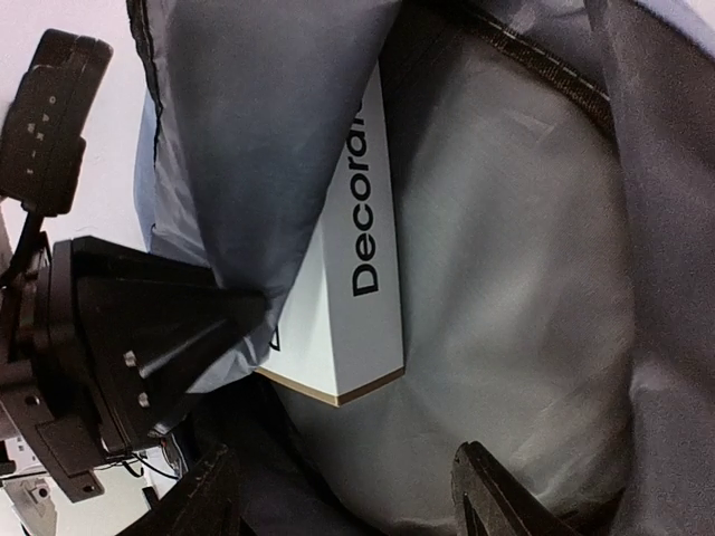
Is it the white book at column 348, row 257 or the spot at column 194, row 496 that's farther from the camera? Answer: The white book at column 348, row 257 is the farther one.
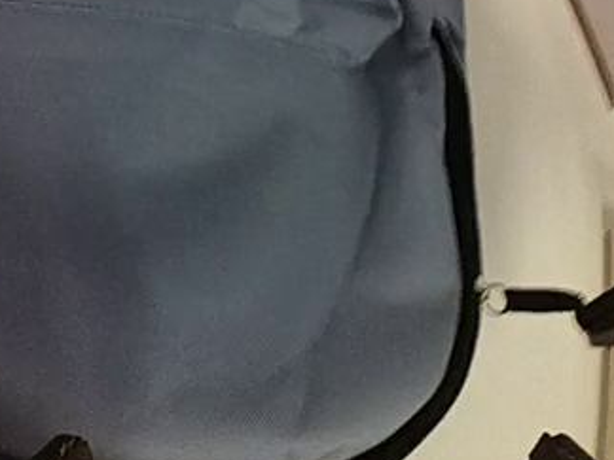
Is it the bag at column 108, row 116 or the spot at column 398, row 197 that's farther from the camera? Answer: The spot at column 398, row 197 is the farther one.
